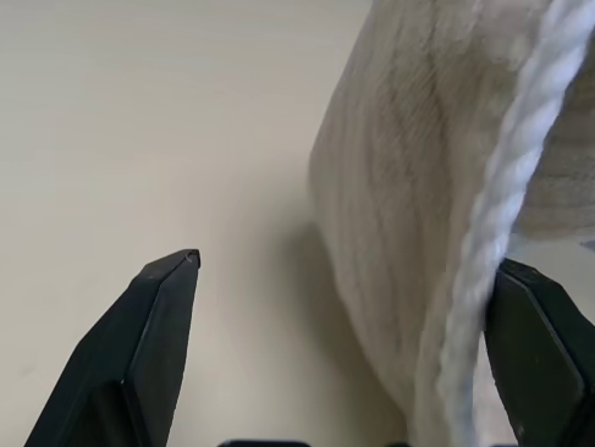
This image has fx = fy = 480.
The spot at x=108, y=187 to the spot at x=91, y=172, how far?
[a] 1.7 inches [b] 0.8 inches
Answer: b
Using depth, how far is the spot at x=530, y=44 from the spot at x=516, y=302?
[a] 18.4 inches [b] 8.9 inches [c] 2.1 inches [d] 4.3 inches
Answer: c
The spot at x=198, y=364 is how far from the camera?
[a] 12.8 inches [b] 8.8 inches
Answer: b
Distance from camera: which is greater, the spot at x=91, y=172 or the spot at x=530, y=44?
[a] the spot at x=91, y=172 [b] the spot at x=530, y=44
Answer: a
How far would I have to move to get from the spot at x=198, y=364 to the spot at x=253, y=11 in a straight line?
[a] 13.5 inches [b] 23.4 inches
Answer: b
